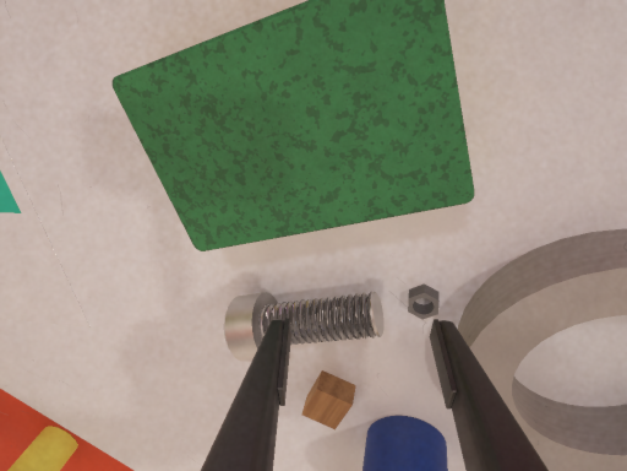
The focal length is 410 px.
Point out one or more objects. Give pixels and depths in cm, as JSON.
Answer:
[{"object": "block", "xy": [328, 400], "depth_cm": 21.4}, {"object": "sponge", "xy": [305, 122], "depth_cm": 12.8}, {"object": "bolt", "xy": [304, 320], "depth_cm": 17.7}, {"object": "nut", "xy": [423, 308], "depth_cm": 18.3}]

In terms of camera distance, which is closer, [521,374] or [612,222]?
[612,222]

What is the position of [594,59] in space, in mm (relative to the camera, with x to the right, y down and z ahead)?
(86, -54, 125)

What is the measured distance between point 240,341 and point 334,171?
3.58 inches

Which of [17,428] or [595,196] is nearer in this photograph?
[595,196]

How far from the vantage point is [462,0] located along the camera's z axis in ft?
0.412

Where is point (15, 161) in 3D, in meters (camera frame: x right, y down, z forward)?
(-0.144, -0.036, 0.198)

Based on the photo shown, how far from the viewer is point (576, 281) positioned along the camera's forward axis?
0.137 meters

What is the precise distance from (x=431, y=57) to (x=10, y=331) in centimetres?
30.5

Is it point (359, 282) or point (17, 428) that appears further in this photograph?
point (17, 428)

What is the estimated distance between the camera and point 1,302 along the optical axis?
10.12 inches

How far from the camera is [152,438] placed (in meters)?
0.299

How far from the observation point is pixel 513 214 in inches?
6.11

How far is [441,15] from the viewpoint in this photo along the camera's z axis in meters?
0.106

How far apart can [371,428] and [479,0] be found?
21.0 centimetres

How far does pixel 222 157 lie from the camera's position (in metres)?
0.140

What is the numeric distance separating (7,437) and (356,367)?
0.339 meters

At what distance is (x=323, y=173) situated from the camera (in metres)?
0.135
